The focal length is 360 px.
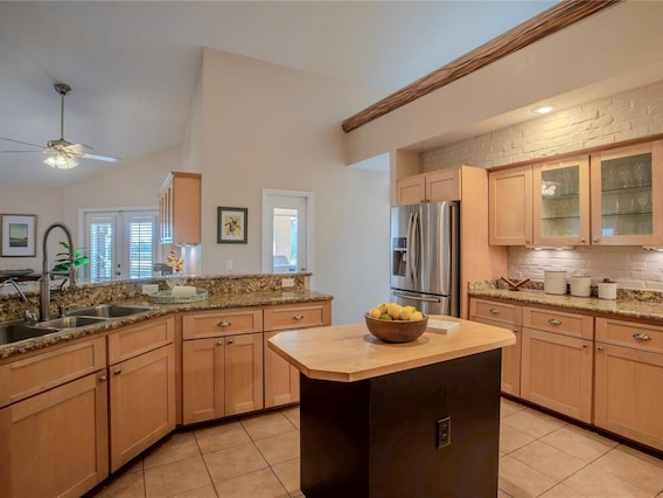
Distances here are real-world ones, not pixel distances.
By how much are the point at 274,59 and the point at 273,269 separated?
2638 millimetres

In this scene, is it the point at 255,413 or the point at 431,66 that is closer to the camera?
the point at 255,413

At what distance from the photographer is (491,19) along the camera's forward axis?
3.76m

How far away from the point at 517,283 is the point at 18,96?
579cm

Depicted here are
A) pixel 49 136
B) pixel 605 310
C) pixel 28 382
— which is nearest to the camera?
pixel 28 382

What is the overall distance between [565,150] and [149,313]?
3519mm

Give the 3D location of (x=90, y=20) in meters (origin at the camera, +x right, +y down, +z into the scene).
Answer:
(-2.15, -2.04, 3.27)

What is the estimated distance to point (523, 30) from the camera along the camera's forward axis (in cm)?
280

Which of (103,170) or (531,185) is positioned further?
(103,170)

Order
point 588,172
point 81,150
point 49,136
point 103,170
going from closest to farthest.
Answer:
1. point 588,172
2. point 81,150
3. point 49,136
4. point 103,170

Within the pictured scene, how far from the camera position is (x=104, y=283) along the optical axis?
2.64 meters

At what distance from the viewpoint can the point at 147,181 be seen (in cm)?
686

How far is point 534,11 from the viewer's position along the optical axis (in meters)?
3.60

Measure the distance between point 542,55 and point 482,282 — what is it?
6.61 ft

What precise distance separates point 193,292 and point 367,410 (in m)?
1.90

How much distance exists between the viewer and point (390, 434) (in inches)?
56.6

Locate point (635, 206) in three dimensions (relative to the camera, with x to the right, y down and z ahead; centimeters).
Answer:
(228, -32, 264)

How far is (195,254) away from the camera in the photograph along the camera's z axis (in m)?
4.71

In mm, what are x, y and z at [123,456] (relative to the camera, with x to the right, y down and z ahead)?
(-1210, 1205, 2119)

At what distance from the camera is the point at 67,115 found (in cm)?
477

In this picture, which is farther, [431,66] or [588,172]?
[431,66]

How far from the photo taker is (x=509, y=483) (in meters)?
2.05

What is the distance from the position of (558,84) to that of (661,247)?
4.61ft
